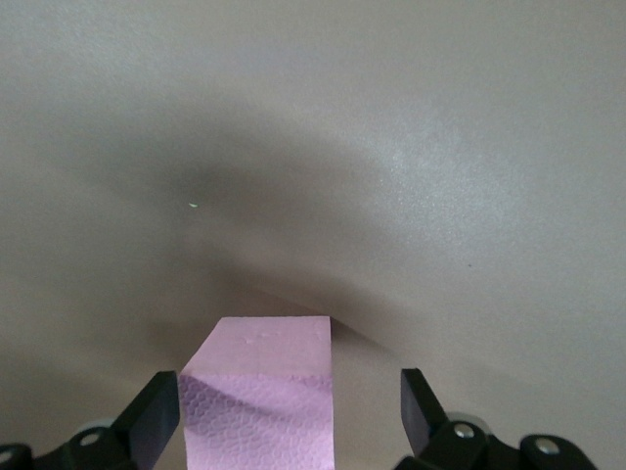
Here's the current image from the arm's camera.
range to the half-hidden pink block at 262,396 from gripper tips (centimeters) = 2.8
